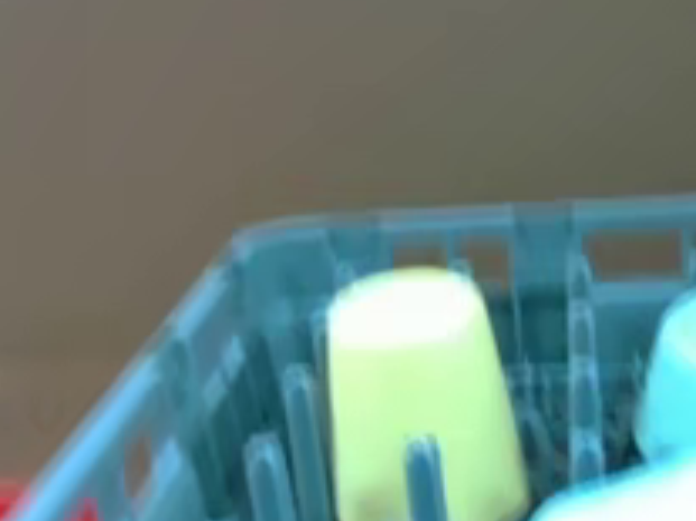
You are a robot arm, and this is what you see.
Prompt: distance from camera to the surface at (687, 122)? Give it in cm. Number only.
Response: 57.1

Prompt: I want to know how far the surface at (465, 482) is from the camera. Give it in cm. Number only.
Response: 37.5

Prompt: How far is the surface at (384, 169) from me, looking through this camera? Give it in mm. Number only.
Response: 612

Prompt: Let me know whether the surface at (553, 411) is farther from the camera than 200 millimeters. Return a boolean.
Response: True

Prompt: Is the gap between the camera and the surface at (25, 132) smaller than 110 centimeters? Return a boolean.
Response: True

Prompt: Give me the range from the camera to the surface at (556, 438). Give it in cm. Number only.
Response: 48.4

